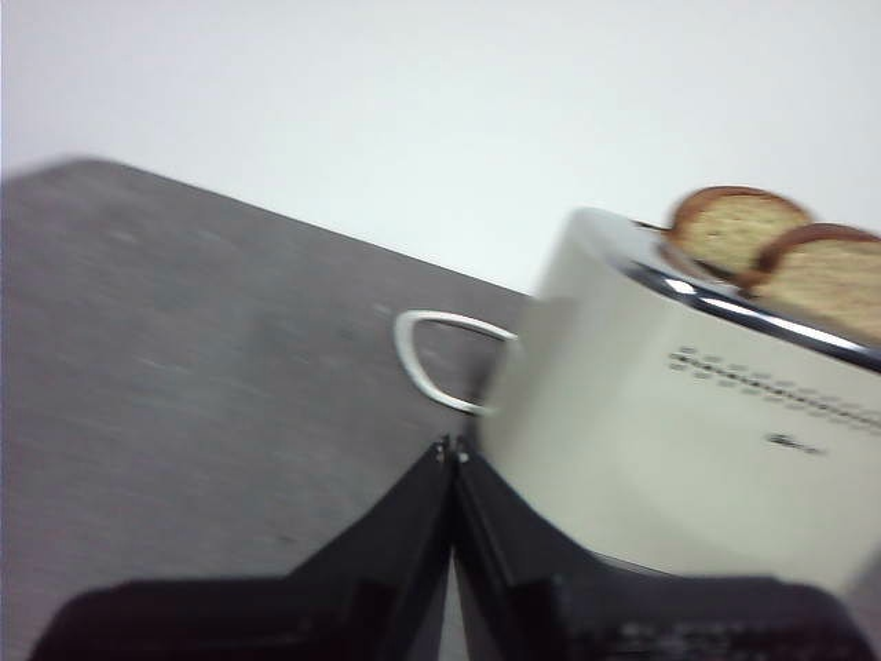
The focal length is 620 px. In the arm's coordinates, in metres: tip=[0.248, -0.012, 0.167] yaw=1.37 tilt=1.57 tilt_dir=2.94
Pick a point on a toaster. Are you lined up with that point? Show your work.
Toaster: at (687, 442)
Where the gripper would land if lowered vertically: below the picture
Gap right in the picture ≈ 0.147 m
Gap up in the picture ≈ 0.176 m
Picture right, in the arm's axes = (cos(yaw), sin(yaw)) = (cos(1.37), sin(1.37)) = (0.199, 0.980)
Picture up, in the arm's axes = (-sin(yaw), cos(yaw)) = (-0.980, 0.199)
Move = gap right × picture right + gap up × picture up = 0.147 × (0.199, 0.980) + 0.176 × (-0.980, 0.199) = (-0.143, 0.179) m
New position = tip + move = (0.248, -0.012) + (-0.143, 0.179) = (0.105, 0.167) m
Distance to move = √((-0.143)² + 0.179²) = 0.229 m
Lined up (within 0.02 m)? 0.229 ≥ 0.02, so no
